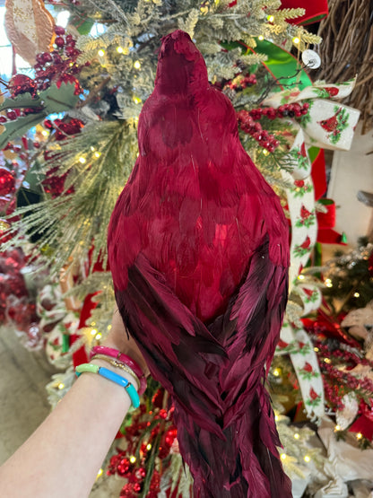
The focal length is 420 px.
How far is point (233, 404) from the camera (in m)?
0.36
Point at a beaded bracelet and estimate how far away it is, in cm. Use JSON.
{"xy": [112, 379], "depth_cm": 40.3}
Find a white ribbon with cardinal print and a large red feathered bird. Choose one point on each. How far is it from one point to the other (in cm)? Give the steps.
White ribbon with cardinal print: pixel (304, 220), depth ≈ 64.1 cm
Large red feathered bird: pixel (205, 278), depth ≈ 34.5 cm
Offset in the image plane ≈ 17.8 cm
Depth offset = 64.1 − 34.5 = 29.6 cm
Straight-line distance = √(offset in the image plane² + depth offset²) = √(17.8² + 29.6²) = 34.5 cm
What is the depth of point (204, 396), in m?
0.35
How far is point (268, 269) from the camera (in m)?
0.35
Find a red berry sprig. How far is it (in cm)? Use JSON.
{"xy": [271, 115], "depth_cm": 55.6}
